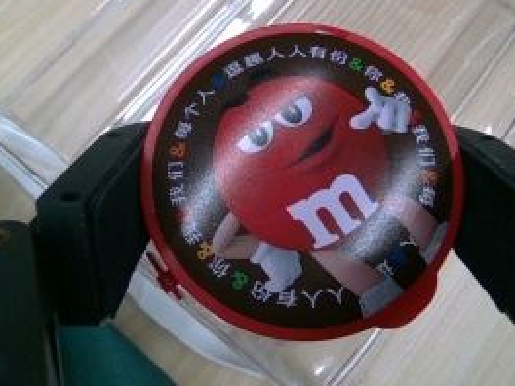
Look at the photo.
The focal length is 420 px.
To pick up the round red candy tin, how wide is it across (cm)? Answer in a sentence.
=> The width of the round red candy tin is 5.8cm.
